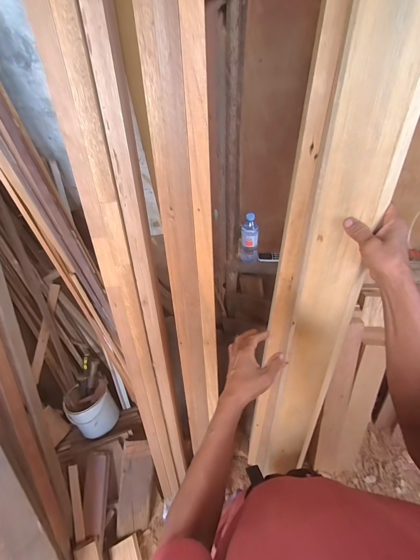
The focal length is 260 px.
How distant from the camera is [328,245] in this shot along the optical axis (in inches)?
20.09

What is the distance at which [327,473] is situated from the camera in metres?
1.152

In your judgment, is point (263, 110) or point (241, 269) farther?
point (241, 269)

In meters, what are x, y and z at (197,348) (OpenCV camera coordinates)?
(-0.035, 0.187, 0.717)

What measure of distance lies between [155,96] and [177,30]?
0.099m

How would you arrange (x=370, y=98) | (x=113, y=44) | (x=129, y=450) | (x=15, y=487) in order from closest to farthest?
1. (x=370, y=98)
2. (x=113, y=44)
3. (x=15, y=487)
4. (x=129, y=450)

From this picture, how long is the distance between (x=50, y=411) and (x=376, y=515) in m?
1.298

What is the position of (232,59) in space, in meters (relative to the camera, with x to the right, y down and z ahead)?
(0.056, -0.555, 0.661)

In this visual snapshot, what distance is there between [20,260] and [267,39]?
1016 mm

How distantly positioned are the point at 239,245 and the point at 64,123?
0.816 metres

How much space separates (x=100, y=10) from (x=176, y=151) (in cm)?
22.8

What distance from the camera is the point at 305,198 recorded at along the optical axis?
1.968 ft

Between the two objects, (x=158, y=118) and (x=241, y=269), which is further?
(x=241, y=269)

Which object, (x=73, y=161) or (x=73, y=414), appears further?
(x=73, y=414)

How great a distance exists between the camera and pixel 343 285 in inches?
20.14

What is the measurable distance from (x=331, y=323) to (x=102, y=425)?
105.5 cm

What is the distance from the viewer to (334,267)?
1.691 ft

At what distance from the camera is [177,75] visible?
1.359 ft

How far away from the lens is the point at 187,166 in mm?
482

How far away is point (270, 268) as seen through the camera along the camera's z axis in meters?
1.140

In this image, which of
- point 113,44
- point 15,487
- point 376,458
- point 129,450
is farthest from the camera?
point 376,458

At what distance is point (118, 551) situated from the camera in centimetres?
100.4

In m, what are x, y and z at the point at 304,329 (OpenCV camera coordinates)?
(0.231, 0.120, 0.636)
